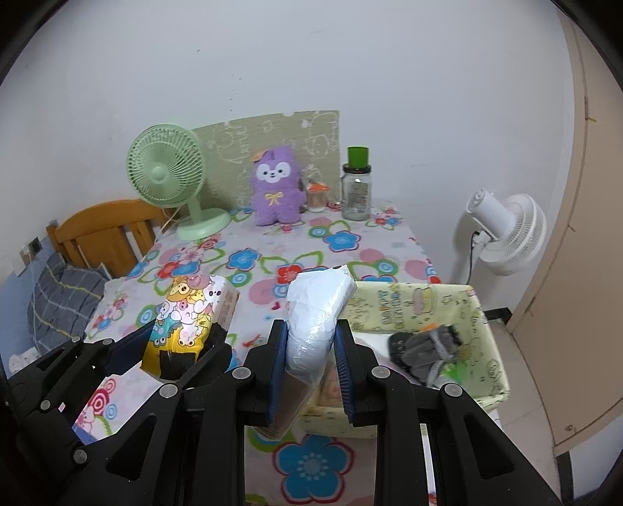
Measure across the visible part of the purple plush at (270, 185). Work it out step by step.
Real size ≈ 12.6 cm
Edge pixels: (251, 187), (299, 183)
Size in the image = √((299 − 251)² + (187 − 183)²) = 48 px
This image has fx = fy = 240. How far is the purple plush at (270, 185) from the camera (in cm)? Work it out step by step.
Distance = focal length × real size / size in the image = 240 × 12.6 / 48 = 63.0 cm
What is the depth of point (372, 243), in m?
0.514
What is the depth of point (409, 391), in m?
0.066
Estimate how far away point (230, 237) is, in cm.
58.1
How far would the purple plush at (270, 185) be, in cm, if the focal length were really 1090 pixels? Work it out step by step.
Distance = focal length × real size / size in the image = 1090 × 12.6 / 48 = 286.1 cm
